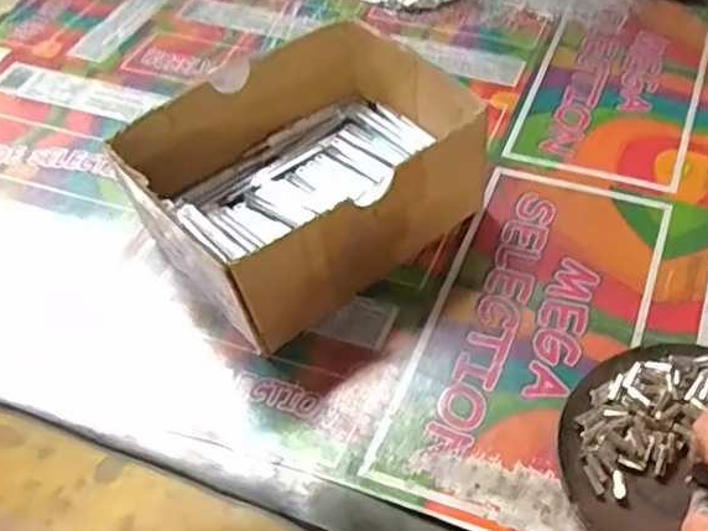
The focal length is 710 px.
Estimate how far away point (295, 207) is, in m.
0.346
